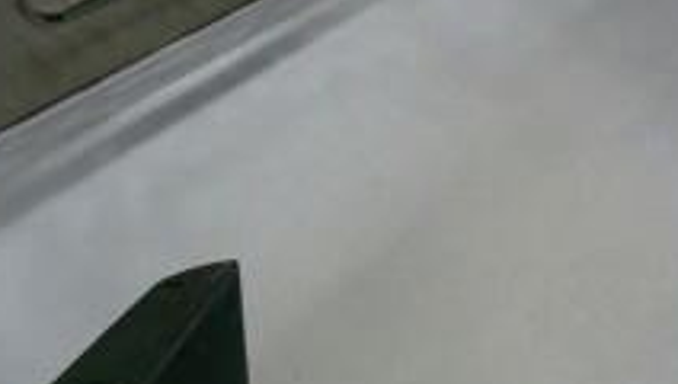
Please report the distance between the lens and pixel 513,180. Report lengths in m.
approximately 0.228 m
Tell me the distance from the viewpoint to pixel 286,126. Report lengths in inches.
approximately 8.9 in
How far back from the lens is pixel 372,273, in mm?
approximately 202 mm
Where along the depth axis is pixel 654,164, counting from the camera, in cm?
approximately 24.2 cm
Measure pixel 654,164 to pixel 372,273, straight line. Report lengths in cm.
approximately 11.7 cm
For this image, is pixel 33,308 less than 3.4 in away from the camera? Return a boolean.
false
